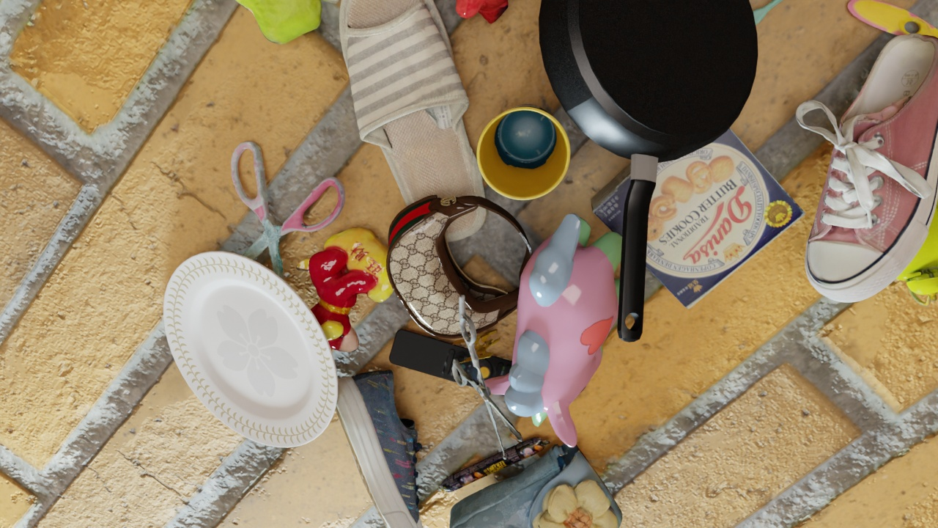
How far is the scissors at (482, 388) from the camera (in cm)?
67.0
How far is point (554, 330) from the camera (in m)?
0.590
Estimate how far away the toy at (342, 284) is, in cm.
72.0
